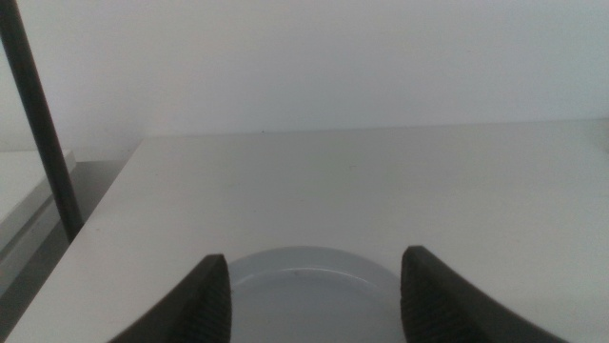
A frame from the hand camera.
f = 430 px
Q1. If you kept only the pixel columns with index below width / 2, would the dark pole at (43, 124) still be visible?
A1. yes

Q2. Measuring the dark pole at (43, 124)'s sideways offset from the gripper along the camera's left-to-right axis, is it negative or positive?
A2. negative

